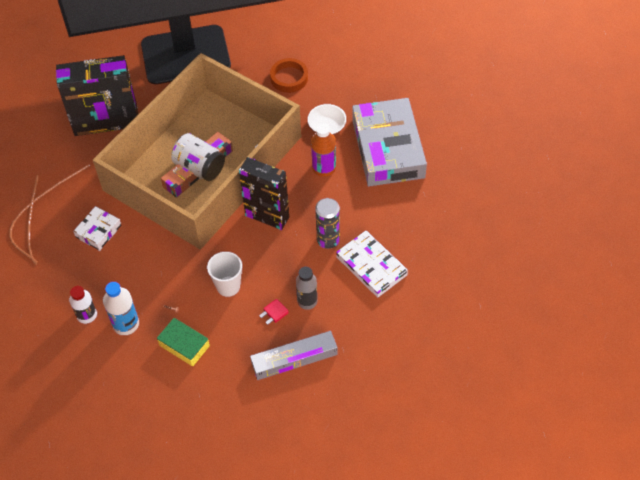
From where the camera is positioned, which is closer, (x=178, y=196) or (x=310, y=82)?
(x=178, y=196)

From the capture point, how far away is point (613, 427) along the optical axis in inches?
85.10

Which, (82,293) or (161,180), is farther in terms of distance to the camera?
(161,180)

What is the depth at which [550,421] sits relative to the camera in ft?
7.12

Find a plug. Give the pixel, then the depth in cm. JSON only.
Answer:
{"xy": [274, 311], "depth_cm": 231.0}

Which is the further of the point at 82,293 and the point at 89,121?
the point at 89,121

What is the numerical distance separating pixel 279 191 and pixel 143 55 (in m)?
0.67

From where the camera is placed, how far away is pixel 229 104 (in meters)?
2.65

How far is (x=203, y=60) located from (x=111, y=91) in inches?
9.62

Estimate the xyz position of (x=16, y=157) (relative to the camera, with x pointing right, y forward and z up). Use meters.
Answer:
(-0.745, 2.577, 0.203)

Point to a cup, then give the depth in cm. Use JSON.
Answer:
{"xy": [226, 272], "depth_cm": 236.2}

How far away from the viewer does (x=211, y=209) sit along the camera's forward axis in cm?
236.4

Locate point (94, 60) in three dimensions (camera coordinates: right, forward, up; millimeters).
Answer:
(-534, 2487, 425)

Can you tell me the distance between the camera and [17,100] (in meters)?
2.68

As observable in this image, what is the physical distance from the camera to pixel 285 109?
2.52 meters

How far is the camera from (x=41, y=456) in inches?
84.71

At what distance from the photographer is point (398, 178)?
8.203 ft

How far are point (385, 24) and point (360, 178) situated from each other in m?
0.51

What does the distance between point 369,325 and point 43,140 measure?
3.131ft
